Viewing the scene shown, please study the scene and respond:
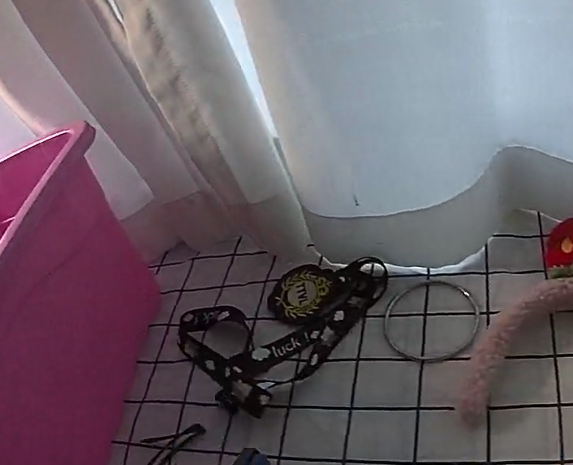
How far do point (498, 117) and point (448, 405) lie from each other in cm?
20.9

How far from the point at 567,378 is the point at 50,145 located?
0.45m

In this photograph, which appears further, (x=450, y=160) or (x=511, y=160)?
(x=511, y=160)

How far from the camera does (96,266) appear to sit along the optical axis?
0.39 metres

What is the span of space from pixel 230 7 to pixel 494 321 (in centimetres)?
27.5

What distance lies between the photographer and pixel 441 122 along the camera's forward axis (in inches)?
11.82

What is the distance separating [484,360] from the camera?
0.941ft

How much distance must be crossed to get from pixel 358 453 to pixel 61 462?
22.3 cm

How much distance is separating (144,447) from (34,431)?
0.10m

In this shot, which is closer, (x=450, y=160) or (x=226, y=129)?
(x=450, y=160)

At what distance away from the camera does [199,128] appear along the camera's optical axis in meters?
0.37

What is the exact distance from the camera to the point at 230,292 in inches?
17.67

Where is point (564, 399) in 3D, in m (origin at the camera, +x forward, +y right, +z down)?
(0.269, 0.176, 0.104)

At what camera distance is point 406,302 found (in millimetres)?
373

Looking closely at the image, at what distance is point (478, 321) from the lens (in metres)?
0.34

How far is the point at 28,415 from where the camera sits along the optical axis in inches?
11.63

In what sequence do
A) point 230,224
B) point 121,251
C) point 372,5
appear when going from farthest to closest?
point 230,224
point 121,251
point 372,5

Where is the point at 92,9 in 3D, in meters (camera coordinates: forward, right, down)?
(0.336, -0.156, -0.173)

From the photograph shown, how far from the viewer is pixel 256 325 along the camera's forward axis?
0.41 metres

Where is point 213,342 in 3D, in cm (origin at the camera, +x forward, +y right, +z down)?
(41.3, -6.3, 8.9)

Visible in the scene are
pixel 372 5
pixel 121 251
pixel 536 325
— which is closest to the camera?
pixel 372 5

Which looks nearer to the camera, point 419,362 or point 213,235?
point 419,362

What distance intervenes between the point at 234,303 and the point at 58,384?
17.1cm
